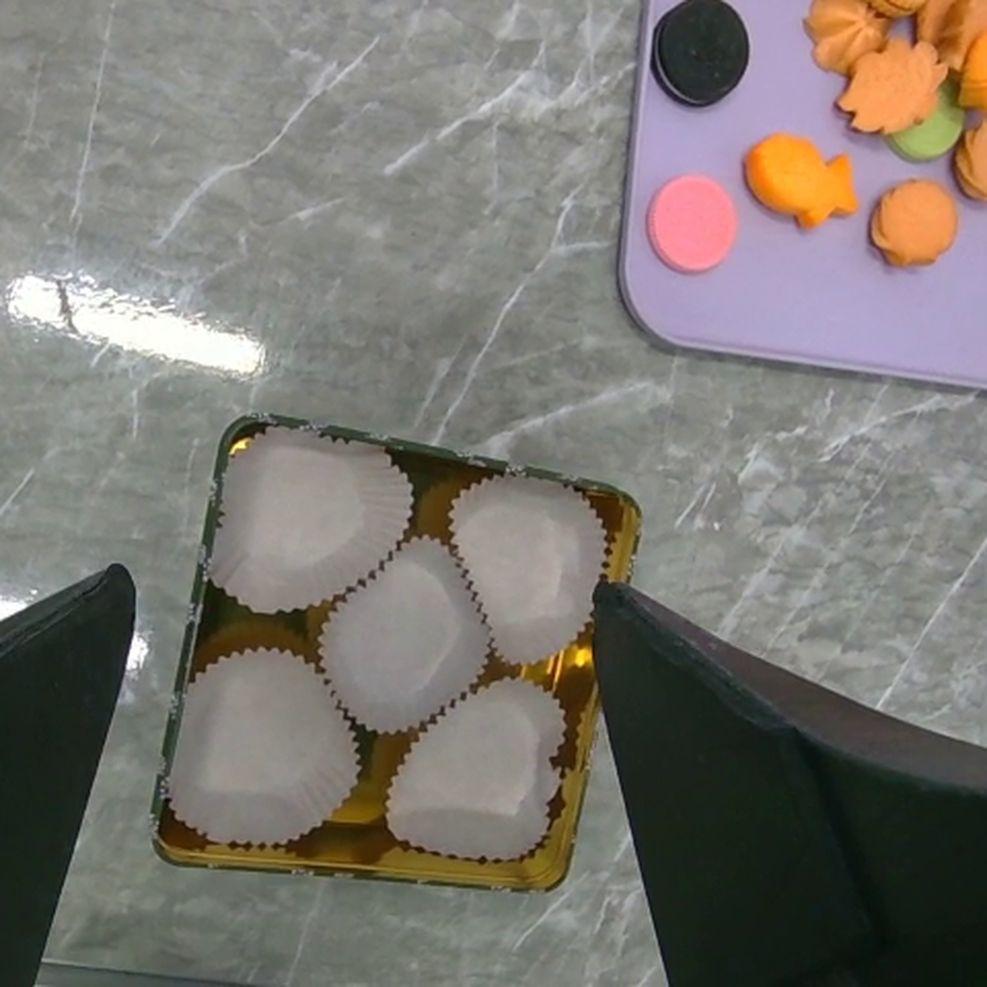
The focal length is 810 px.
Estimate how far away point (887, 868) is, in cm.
6.2
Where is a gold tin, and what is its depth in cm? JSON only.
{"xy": [350, 844], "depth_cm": 34.0}
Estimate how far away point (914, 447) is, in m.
0.42
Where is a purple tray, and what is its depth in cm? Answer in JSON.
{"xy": [813, 297], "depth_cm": 39.7}
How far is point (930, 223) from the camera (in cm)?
38.9
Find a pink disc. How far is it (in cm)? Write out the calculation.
Location: (693, 216)
Endpoints: (692, 175), (692, 272)
Size in the image = 272 - 175 = 97 px
Physical size: about 4.5 cm
Depth = focal length * physical size / size in the image = 810 * 4.5 / 97 = 37.6 cm
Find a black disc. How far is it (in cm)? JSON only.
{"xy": [704, 46], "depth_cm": 36.4}
